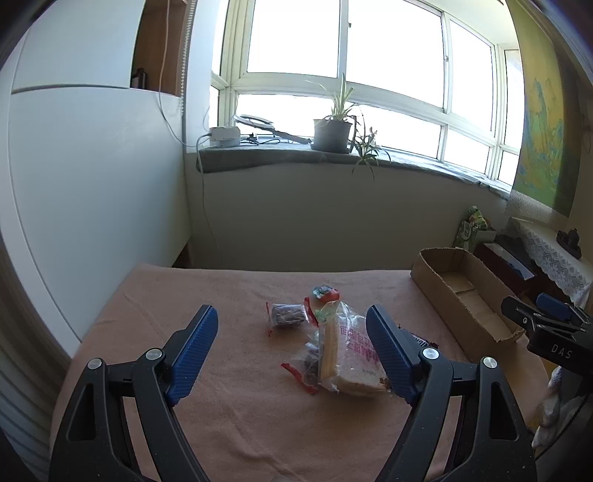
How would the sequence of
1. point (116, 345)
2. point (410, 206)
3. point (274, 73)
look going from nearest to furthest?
point (116, 345) → point (410, 206) → point (274, 73)

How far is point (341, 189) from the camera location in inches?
30.33

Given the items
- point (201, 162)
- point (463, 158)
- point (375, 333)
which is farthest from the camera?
point (463, 158)

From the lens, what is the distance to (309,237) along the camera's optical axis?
2.783 ft

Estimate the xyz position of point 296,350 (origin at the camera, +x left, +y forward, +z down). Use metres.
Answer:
(-0.005, 0.292, 0.143)

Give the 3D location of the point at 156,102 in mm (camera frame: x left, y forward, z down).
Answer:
(358, 434, -379)

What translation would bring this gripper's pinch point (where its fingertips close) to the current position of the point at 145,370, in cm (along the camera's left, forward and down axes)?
(5.2, -7.0, 1.0)

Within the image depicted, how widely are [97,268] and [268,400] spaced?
367 millimetres

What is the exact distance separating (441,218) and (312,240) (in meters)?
0.597

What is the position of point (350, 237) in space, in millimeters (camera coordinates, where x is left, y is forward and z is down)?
(-222, 863, -33)

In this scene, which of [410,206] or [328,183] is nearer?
[328,183]

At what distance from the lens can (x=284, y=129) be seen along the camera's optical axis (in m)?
1.347

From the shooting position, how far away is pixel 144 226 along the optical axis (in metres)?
0.484

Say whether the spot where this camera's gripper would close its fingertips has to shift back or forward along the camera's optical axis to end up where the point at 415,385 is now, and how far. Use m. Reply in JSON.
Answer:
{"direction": "back", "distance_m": 0.070}

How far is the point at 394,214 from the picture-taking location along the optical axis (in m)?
0.832

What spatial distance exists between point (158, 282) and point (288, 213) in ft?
1.683

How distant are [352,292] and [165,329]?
32.5 cm

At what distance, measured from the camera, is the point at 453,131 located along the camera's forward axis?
1.339 metres

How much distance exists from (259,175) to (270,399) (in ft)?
2.169

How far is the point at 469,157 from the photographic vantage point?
4.729ft

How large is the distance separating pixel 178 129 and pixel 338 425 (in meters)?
0.820

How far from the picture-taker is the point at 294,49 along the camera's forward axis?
1.081m

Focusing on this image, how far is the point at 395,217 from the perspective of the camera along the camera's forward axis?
83.8 centimetres

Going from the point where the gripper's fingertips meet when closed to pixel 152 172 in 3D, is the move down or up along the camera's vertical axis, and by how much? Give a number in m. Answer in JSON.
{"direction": "up", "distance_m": 0.228}

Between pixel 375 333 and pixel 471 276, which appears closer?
pixel 375 333

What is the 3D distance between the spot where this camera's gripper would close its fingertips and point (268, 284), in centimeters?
28.5

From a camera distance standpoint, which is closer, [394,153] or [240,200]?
[240,200]
